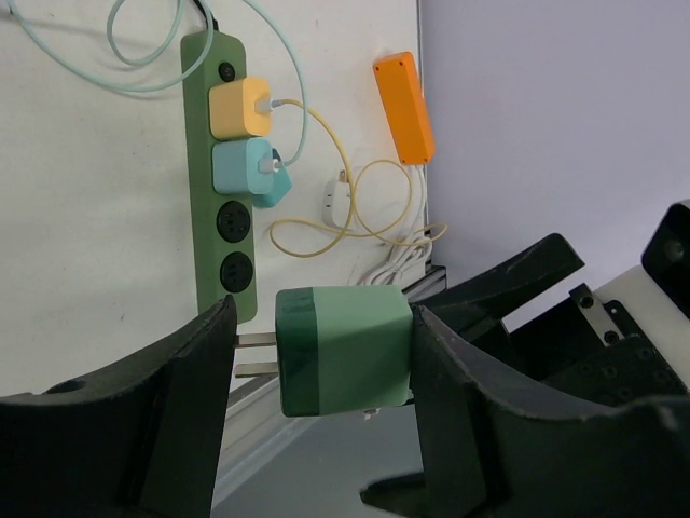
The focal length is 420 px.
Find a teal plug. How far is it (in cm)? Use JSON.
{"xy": [343, 339], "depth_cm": 13.4}
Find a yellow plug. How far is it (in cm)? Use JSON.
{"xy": [238, 118], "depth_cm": 31.6}
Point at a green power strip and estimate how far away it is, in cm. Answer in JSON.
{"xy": [221, 218], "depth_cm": 35.5}
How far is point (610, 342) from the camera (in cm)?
18.9
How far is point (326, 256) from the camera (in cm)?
52.8
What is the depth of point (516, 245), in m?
0.740
